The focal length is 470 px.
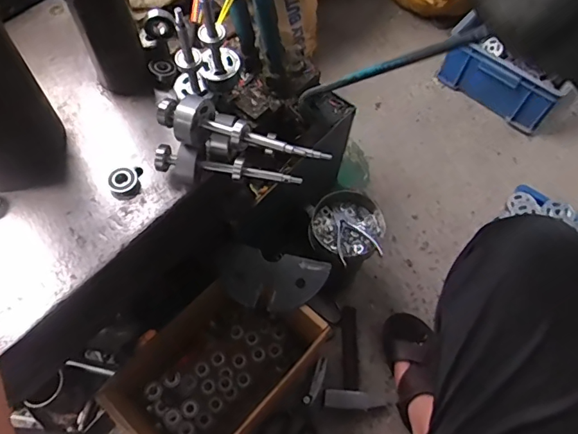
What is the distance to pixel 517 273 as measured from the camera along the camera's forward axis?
19.45 inches

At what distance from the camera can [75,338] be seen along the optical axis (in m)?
0.817

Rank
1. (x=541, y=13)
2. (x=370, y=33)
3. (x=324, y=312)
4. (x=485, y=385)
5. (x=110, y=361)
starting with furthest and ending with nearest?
(x=370, y=33) > (x=324, y=312) > (x=110, y=361) > (x=485, y=385) > (x=541, y=13)

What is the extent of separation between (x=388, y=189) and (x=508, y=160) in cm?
34.5

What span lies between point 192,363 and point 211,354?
3.7 cm

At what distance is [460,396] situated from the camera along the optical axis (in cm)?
49.5

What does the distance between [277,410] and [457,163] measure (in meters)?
0.735

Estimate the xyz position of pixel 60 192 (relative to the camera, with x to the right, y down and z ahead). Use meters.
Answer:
(-0.264, -0.029, 0.540)

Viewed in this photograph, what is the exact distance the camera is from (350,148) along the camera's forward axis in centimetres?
115.1

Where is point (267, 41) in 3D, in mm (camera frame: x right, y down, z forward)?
(-30, -248, 657)

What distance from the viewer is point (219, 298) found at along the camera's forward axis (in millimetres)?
899

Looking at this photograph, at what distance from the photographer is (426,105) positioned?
1230 millimetres

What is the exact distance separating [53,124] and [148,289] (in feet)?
1.255

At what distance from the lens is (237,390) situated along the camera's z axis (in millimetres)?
849

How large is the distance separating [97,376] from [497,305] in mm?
676

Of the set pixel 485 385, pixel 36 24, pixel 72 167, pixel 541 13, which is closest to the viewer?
pixel 541 13

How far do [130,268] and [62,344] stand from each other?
0.558 feet

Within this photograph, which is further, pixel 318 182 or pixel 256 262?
pixel 318 182

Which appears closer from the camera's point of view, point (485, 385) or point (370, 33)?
point (485, 385)

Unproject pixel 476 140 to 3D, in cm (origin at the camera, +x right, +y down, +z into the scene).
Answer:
(48.9, -19.9, 121.7)

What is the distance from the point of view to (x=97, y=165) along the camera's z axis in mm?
563

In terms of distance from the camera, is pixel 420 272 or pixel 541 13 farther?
pixel 420 272

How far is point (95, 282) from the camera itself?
32.37 inches
